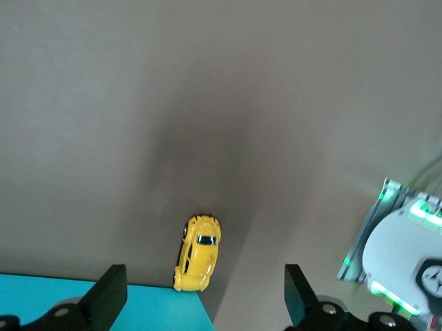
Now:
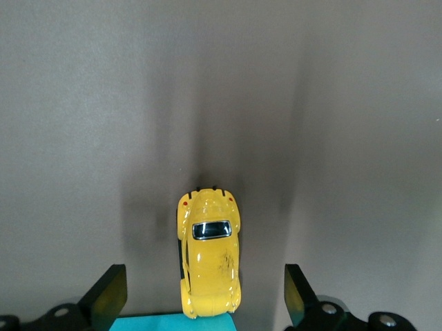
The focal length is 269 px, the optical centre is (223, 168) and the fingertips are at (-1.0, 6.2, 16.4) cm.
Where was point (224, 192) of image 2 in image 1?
[214, 219]
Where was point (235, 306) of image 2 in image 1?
[204, 287]
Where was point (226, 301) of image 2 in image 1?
[201, 282]
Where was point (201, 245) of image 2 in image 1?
[198, 247]
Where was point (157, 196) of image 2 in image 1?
[176, 213]
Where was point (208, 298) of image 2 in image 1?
[193, 279]
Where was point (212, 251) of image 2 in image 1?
[204, 252]
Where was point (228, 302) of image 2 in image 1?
[201, 283]
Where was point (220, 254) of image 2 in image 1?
[209, 254]
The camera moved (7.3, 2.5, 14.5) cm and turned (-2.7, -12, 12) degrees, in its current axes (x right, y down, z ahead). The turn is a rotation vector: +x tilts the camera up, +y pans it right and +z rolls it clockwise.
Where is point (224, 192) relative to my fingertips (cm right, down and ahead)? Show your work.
Match in image 1: (214, 219)
Lens distortion: small
With the camera's turn undone = (214, 219) rotated by (2.7, 12, -12) degrees = (280, 202)
Parallax in x = 280 − 224 = 56 px
Pixels from centre = 280 − 223 = 57 px
Depth = (focal length × move right − pixels from centre × move ahead) / parallax = (269 × 7.3 − 57 × 14.5) / 56 = (1963.7 − 826.5) / 56 = 1137.2 / 56 = 20.3 cm
Right of the camera = (x − centre x) × depth / focal length = (224 − 223) × 20.3 / 269 = 0.1 cm
Down from the camera = (y − centre y) × depth / focal length = (192 − 168) × 20.3 / 269 = 1.8 cm
From the fingertips = (right, down, depth) − fingertips = (0.1, 1.8, 20.3) − (-1.0, 6.2, 16.4) = (1.1, -4.4, 3.9) cm
Between the fingers? no
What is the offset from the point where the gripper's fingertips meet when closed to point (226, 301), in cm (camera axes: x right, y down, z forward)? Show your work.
Match in image 1: (201, 282)
Lens distortion: small
With the camera's turn undone = (201, 282) rotated by (2.7, 12, -12) degrees = (280, 265)
Parallax in x = 280 − 226 = 54 px
Pixels from centre = 280 − 223 = 57 px
Depth = (focal length × move right − pixels from centre × move ahead) / parallax = (269 × 7.3 − 57 × 14.5) / 54 = (1963.7 − 826.5) / 54 = 1137.2 / 54 = 21.1 cm
Right of the camera = (x − centre x) × depth / focal length = (226 − 223) × 21.1 / 269 = 0.2 cm
Down from the camera = (y − centre y) × depth / focal length = (301 − 168) × 21.1 / 269 = 10.4 cm
From the fingertips = (right, down, depth) − fingertips = (0.2, 10.4, 21.1) − (-1.0, 6.2, 16.4) = (1.2, 4.2, 4.7) cm
Between the fingers? no
